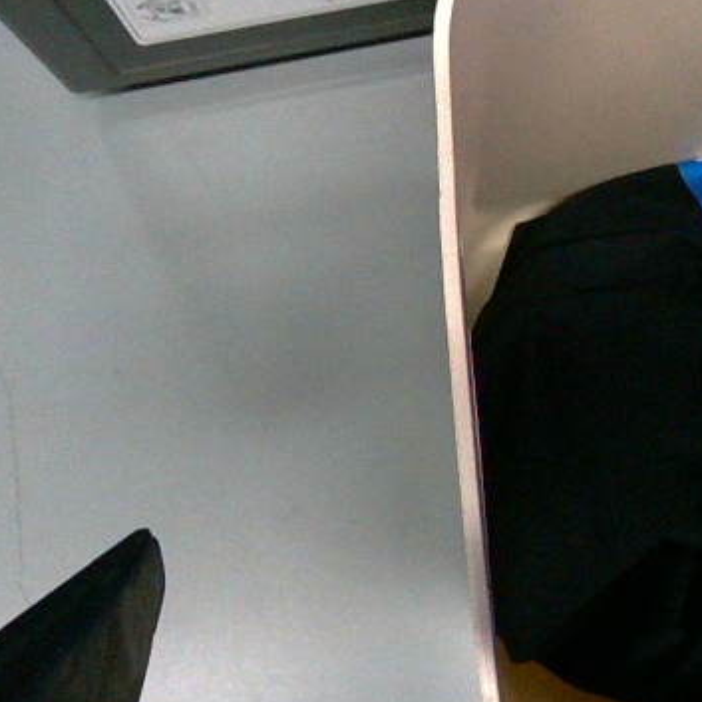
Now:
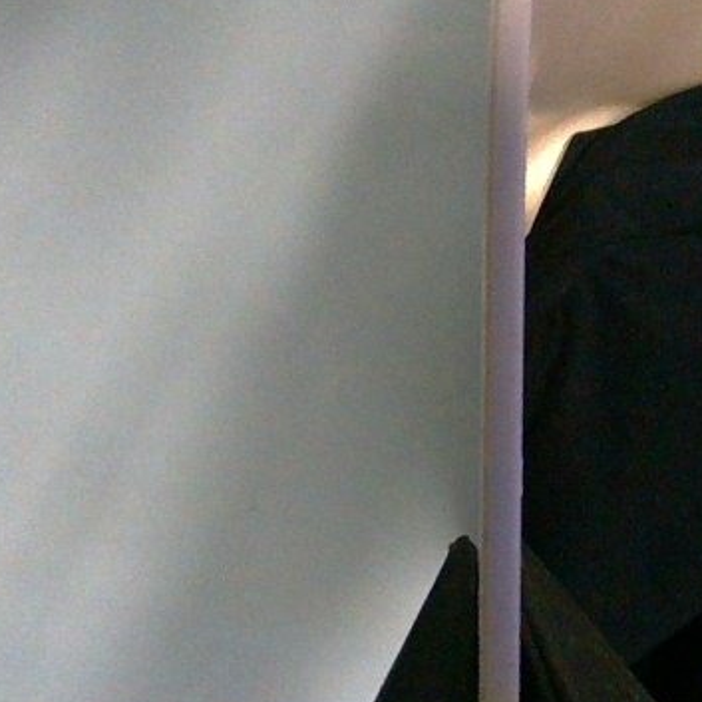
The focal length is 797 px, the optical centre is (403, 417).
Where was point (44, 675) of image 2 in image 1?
hidden
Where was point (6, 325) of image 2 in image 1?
out of view
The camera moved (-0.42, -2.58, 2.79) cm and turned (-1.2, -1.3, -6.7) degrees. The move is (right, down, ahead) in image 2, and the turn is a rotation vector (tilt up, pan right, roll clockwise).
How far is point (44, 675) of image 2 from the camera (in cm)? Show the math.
In image 1: hidden, so can't triangulate
Depth ~ 32.5 cm
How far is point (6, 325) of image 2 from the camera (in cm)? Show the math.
In image 1: out of view, so can't triangulate
Depth ~ 34.1 cm
